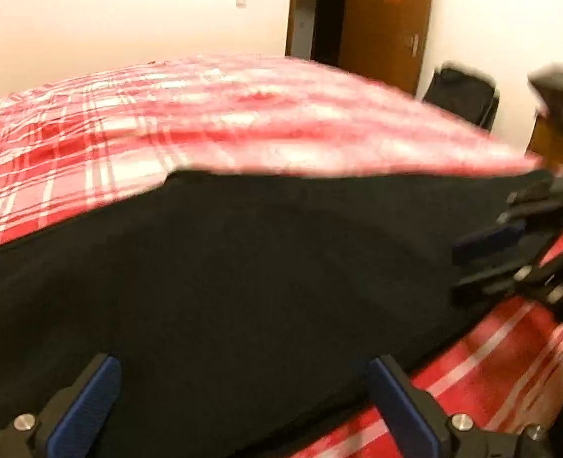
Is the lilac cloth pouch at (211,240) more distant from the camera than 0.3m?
I don't see the lilac cloth pouch anywhere in the frame.
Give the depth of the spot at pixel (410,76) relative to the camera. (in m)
Approx. 2.300m.
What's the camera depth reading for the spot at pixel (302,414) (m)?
Approx. 0.104m.
